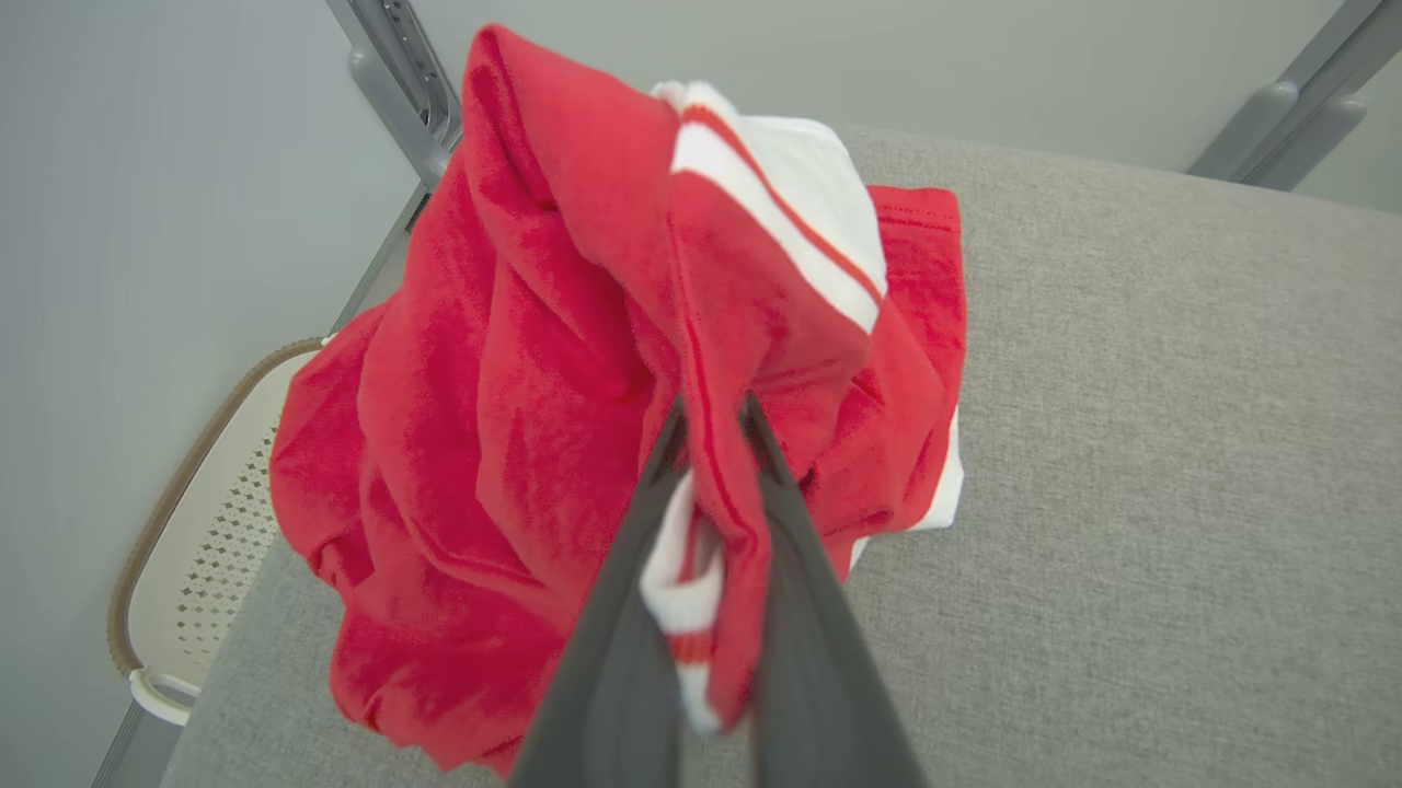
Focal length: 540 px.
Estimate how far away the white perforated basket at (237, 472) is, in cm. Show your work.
Actual size ≈ 30.8 cm
Edges: (132, 691), (300, 342)
Apparent size = √((300 − 132)² + (691 − 342)²) = 387 px
Distance from the camera = focal length × actual size ÷ apparent size = 540 × 30.8 ÷ 387 = 43.0 cm
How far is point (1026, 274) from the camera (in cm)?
23.0
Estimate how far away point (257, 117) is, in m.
0.476
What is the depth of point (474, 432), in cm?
13.6
